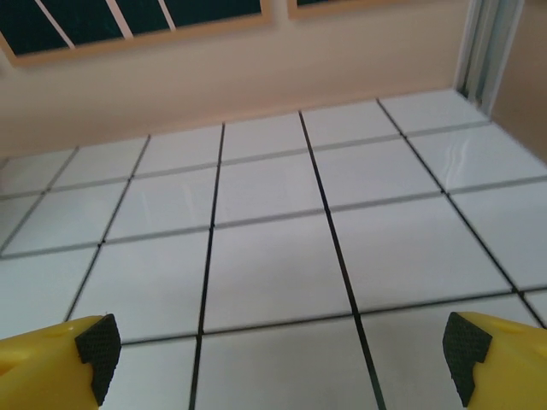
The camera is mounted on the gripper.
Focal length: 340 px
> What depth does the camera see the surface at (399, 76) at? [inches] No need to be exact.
18 inches
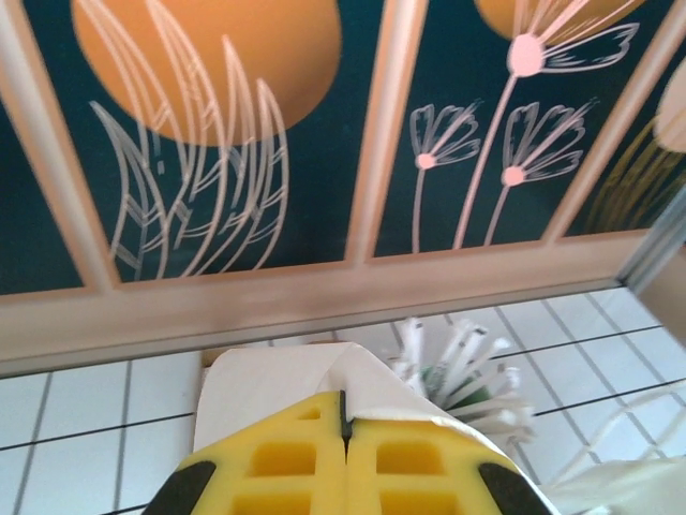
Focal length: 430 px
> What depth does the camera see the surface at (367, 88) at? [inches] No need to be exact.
18 inches
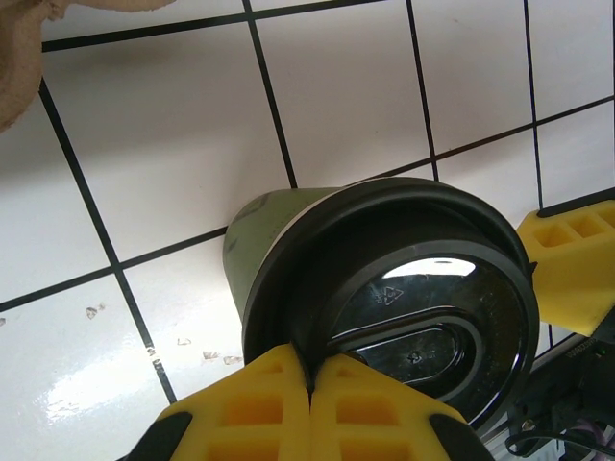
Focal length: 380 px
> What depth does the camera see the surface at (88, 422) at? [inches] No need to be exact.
7 inches
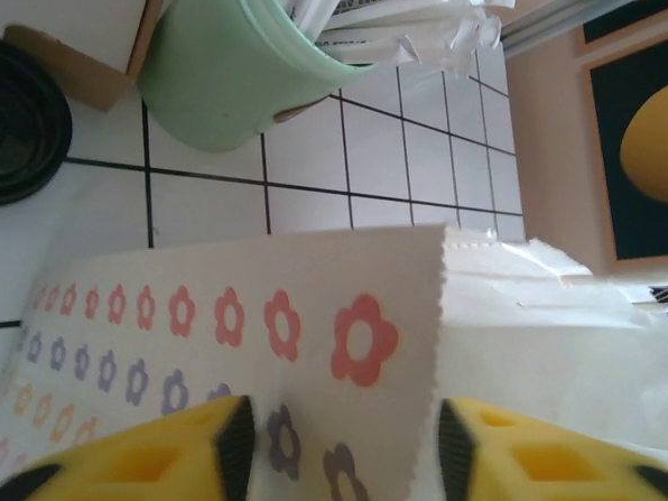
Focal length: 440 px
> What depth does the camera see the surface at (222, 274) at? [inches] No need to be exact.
5 inches
